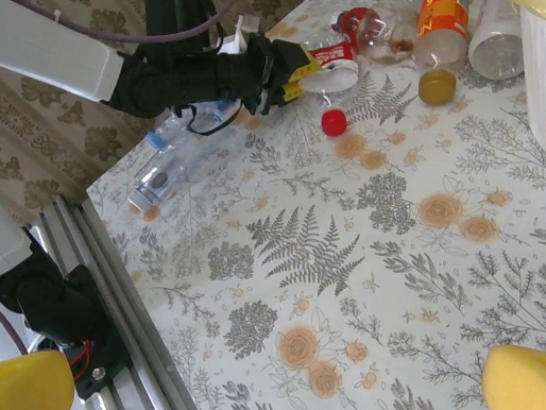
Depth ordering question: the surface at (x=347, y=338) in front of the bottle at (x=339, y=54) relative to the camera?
Yes.
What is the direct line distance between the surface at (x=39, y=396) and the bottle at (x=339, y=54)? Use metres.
About 0.565 metres.
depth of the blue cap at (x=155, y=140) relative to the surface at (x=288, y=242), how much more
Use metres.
About 0.169 metres.
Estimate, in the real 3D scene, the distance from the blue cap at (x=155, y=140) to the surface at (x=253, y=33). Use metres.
About 0.224 metres.
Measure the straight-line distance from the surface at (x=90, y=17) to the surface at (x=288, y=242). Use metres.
About 0.501 metres.
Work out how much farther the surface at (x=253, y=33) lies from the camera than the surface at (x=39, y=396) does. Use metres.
About 0.453 metres.
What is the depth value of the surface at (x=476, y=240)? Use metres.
About 0.381 metres.
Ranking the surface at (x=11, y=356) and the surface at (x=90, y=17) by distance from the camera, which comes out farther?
The surface at (x=90, y=17).
